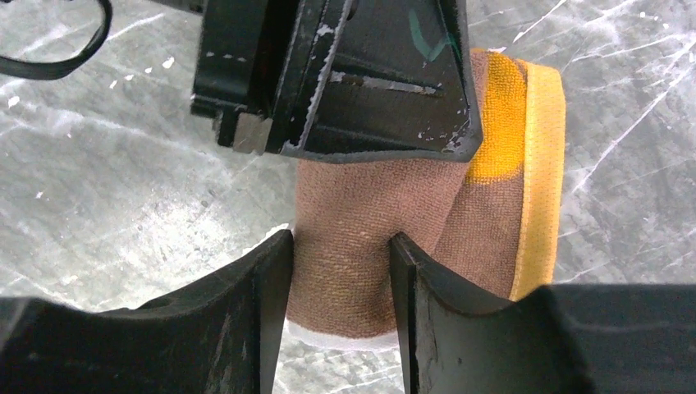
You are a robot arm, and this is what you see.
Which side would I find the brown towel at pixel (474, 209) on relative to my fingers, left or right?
I'm going with right.
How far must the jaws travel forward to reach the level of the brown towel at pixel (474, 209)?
It's 0.7 inches.
